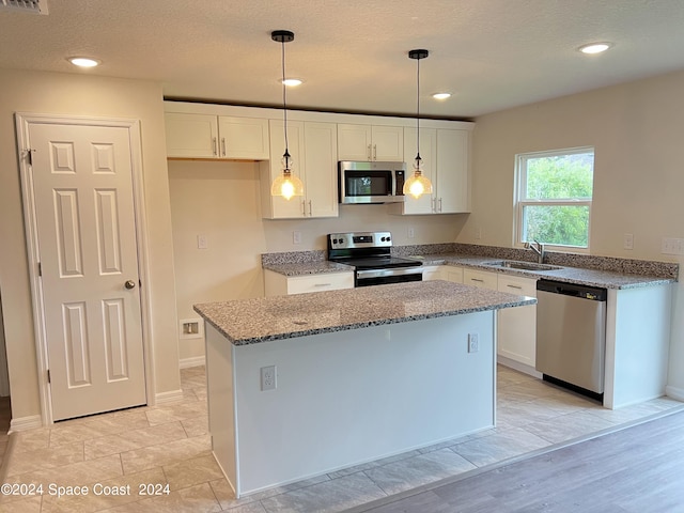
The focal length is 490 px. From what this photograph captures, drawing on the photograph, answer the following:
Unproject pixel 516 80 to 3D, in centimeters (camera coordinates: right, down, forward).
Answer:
(129, -130, 363)

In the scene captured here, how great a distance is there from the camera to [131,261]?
3512 millimetres

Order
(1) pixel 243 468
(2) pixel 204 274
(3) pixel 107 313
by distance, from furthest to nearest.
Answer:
(2) pixel 204 274
(3) pixel 107 313
(1) pixel 243 468

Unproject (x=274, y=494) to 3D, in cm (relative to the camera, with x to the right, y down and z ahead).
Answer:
(-35, 121, 250)

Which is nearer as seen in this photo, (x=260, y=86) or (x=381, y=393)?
(x=381, y=393)

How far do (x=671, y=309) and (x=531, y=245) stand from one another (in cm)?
124

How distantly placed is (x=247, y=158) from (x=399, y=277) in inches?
68.8

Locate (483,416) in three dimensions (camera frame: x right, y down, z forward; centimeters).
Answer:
(91, 102, 315)

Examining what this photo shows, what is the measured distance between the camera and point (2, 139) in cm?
312

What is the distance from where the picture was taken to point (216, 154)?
13.5 ft

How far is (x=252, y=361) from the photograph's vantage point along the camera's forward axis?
2.41 meters

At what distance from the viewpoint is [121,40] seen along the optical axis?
2.58 meters

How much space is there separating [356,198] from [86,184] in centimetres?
230

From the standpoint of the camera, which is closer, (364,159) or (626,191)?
(626,191)

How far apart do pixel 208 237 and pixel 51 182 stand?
1.44 m

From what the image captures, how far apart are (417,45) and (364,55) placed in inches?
13.1

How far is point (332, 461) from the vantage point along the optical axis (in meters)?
2.68

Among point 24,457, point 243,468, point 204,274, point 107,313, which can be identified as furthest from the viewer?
point 204,274

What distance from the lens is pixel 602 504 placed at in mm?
2381

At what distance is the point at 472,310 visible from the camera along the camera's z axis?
8.49 feet

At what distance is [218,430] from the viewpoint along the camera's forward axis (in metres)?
2.71

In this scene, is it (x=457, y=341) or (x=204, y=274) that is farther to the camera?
(x=204, y=274)

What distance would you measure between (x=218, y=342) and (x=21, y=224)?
172cm
